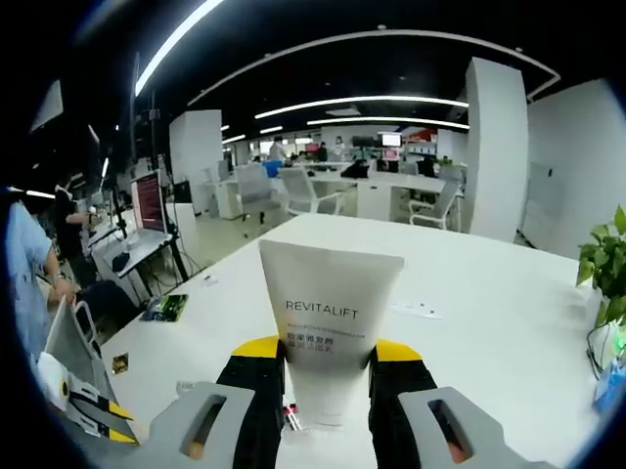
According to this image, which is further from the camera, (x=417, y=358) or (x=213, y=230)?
(x=213, y=230)

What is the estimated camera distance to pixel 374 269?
72 mm

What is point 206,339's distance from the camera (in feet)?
1.203

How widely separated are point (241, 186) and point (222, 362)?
2.548 m

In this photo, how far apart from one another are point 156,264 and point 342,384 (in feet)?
8.774

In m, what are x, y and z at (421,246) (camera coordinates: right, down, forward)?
(0.364, 0.009, 0.736)

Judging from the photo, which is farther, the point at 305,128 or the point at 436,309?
the point at 305,128

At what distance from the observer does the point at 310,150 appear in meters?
5.390

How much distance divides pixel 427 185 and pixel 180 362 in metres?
2.574

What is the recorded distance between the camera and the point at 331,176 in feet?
8.730

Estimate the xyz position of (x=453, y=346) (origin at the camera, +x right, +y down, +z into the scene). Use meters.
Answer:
(0.259, 0.207, 0.326)

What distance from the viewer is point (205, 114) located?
328.3cm

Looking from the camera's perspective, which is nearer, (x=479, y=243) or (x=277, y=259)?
(x=277, y=259)

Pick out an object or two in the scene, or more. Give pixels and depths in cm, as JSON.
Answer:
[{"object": "tube", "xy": [331, 322], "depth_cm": 7.9}]

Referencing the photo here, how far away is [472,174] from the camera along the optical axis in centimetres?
202.2

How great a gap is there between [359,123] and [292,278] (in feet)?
19.961

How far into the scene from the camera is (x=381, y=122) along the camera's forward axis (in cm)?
484.9

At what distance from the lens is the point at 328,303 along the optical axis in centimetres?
7.7
